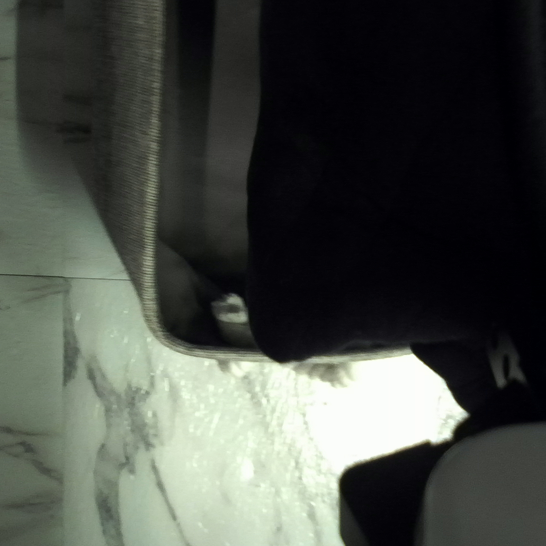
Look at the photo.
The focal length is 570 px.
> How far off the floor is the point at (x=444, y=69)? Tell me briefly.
Measured up from the floor, the point at (x=444, y=69) is at 315 mm.
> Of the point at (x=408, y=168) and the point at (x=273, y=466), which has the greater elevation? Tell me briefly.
Of the point at (x=408, y=168) and the point at (x=273, y=466), the point at (x=408, y=168) is higher.
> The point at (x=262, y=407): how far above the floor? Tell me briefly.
Relative to the floor, the height of the point at (x=262, y=407) is 0 mm.
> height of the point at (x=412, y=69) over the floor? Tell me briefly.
The point at (x=412, y=69) is 312 mm above the floor.
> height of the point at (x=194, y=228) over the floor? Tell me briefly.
Relative to the floor, the height of the point at (x=194, y=228) is 31 mm.
